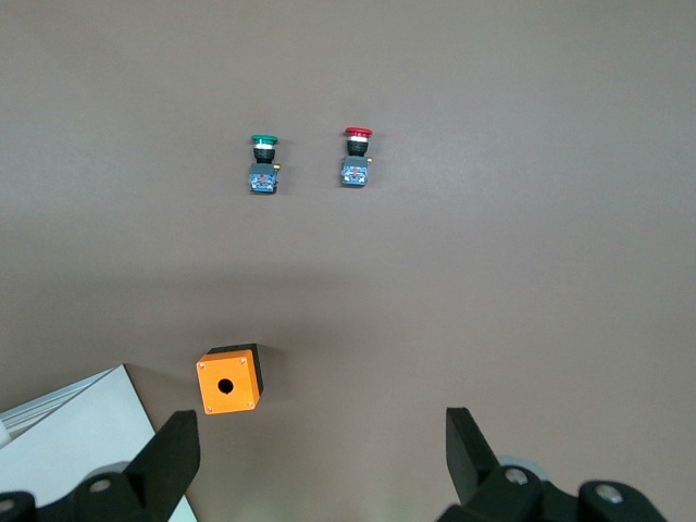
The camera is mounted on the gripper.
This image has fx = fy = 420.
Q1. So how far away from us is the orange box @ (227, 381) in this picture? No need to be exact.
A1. Roughly 0.60 metres from the viewpoint.

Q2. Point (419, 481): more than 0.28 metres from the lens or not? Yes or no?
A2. yes

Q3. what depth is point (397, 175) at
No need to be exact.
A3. I'd estimate 0.61 metres.

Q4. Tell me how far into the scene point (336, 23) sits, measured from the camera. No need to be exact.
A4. Point (336, 23) sits about 0.58 metres away.

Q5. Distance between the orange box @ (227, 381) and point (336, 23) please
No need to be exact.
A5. ~0.53 metres

